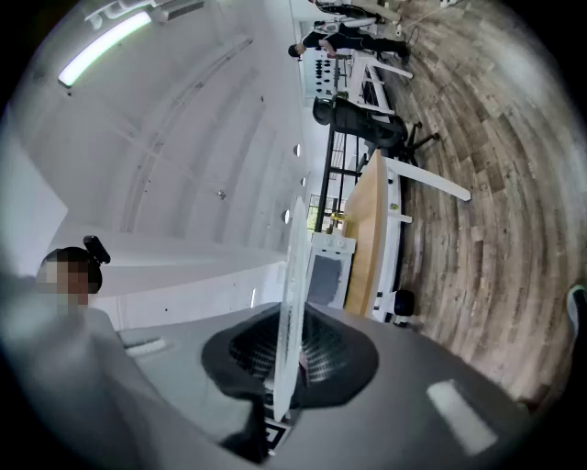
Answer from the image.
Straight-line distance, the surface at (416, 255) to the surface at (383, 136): 115.1 cm.
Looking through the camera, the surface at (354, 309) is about 57.9 cm away.
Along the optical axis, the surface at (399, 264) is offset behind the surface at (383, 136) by 31.9 cm.
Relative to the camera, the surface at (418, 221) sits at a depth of 109.8 cm.
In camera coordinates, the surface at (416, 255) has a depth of 105.8 cm.
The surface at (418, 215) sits 110.4 cm from the camera.
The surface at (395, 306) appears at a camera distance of 97.2 cm.
